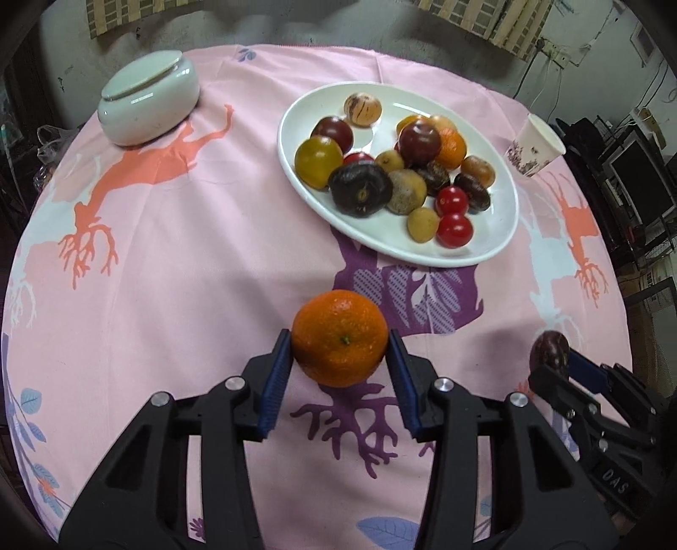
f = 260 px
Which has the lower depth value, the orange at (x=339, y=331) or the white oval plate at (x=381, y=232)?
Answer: orange
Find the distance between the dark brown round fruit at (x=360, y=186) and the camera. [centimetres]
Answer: 18.2
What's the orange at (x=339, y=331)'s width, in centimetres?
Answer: 4.1
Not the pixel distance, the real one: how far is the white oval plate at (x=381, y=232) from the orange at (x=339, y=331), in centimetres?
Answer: 12.3
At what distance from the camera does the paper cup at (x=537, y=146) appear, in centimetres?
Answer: 23.5
